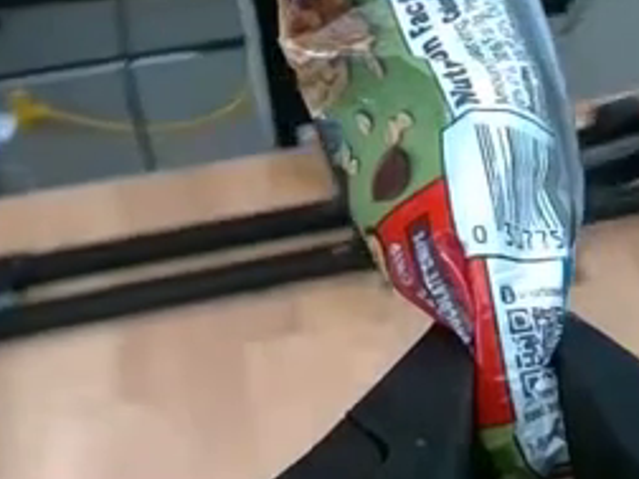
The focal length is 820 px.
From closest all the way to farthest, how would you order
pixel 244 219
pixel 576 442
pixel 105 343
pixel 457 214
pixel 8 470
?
1. pixel 576 442
2. pixel 457 214
3. pixel 8 470
4. pixel 105 343
5. pixel 244 219

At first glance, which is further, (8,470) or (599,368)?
(8,470)

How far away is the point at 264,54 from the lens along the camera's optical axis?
2.753 ft

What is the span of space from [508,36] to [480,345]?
1.53 inches

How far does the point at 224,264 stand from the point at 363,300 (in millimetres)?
121

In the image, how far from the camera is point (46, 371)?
619 millimetres

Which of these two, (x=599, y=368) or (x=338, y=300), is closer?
(x=599, y=368)

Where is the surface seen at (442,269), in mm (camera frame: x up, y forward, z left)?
(-4, 97, -15)

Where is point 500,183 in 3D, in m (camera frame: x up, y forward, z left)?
(0.007, 0.096, -0.022)

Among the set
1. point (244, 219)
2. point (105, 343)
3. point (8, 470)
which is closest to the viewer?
point (8, 470)

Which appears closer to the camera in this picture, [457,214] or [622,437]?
[622,437]

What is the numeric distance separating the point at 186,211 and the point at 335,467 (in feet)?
2.228

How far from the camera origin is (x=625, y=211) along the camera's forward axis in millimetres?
731

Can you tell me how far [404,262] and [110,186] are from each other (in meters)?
0.695

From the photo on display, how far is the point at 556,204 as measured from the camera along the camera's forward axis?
3.79 inches

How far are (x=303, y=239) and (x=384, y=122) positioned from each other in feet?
1.984

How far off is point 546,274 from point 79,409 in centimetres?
54.6

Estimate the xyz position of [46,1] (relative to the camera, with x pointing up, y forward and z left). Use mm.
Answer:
(238, 840, 269)

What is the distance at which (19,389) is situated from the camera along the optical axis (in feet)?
1.995

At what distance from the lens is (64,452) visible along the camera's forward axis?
1.857 feet

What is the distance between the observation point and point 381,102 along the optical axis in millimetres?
107

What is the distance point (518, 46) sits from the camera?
0.329 feet

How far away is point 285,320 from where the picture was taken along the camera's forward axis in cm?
64.8
